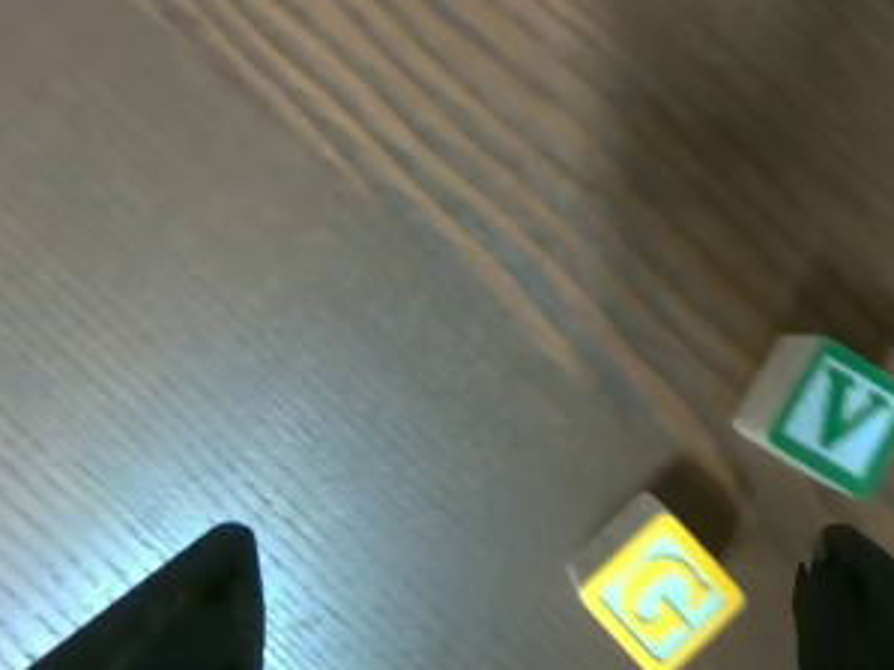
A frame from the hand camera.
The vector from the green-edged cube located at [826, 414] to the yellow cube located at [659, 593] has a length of 6.0 centimeters.
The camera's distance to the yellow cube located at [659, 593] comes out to 23.4 centimeters.
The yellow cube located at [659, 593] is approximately 3.6 centimeters in width.
